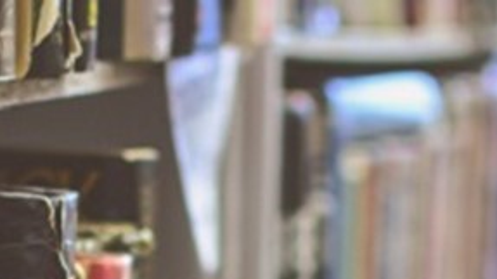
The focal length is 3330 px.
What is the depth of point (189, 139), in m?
1.415
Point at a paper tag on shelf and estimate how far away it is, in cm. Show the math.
Position in the image: (203, 141)
Opposite edges: (203, 54), (205, 272)
Size in the image = √((205 - 203)² + (272 - 54)²) = 218 px
Real size ≈ 9.4 cm
Depth = focal length × real size / size in the image = 3330 × 9.4 / 218 = 143.6 cm
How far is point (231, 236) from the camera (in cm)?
145.6
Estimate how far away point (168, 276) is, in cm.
143.2
